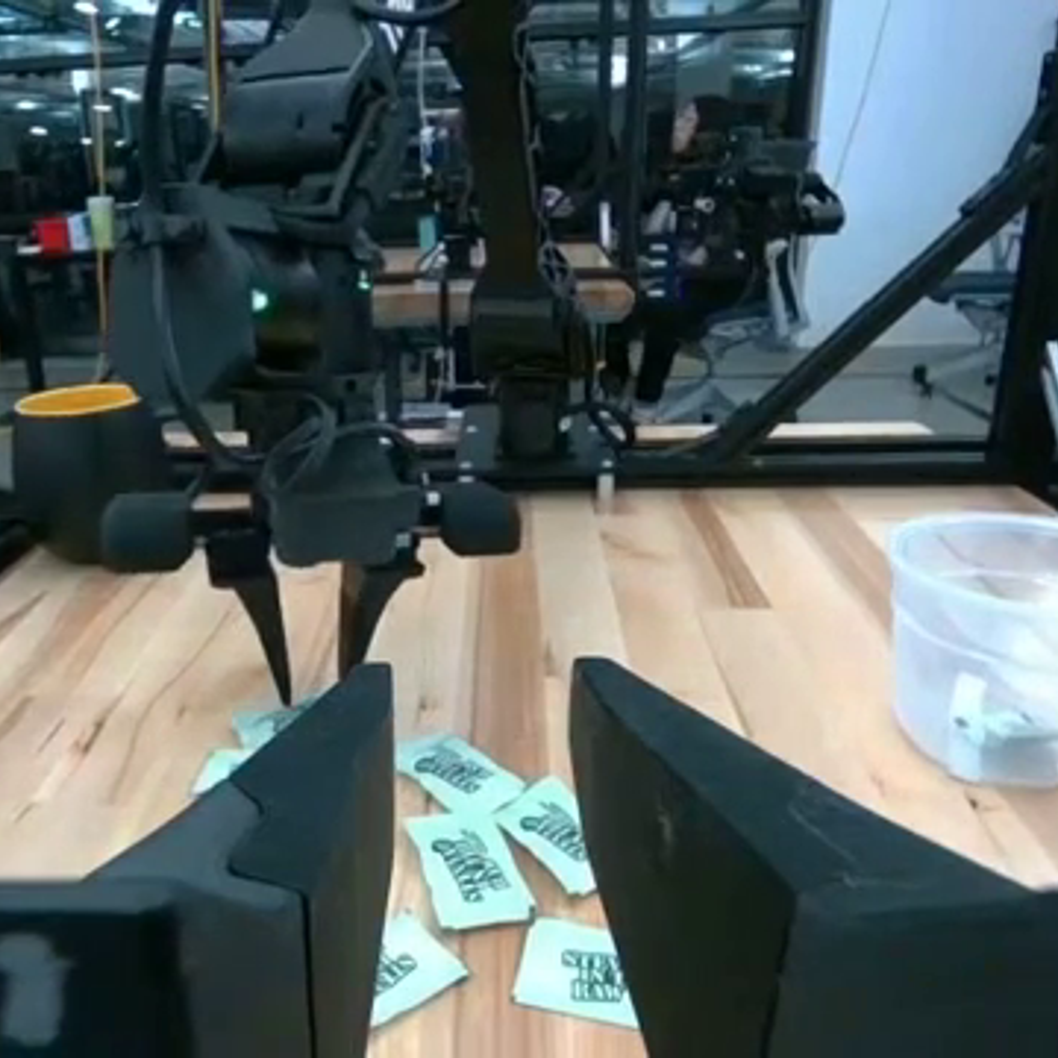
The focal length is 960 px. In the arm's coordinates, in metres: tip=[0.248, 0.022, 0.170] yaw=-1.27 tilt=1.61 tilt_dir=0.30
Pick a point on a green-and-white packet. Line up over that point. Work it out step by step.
Green-and-white packet: pixel (477, 886)
Going straight down, the gripper lands: below the picture
Offset right in the picture ≈ 0.009 m
Offset up in the picture ≈ 0.188 m
Picture right, in the arm's axes = (cos(yaw), sin(yaw)) = (cos(-1.27), sin(-1.27)) = (0.296, -0.955)
Picture up, in the arm's axes = (-sin(yaw), cos(yaw)) = (0.955, 0.296)
Move = offset right × picture right + offset up × picture up = 0.009 × (0.296, -0.955) + 0.188 × (0.955, 0.296) = (0.182, 0.047) m
New position = tip + move = (0.248, 0.022) + (0.182, 0.047) = (0.430, 0.069) m
Distance to move = √(0.182² + 0.047²) = 0.188 m
Already lined up (within 0.02 m)? 0.188 ≥ 0.02, so no
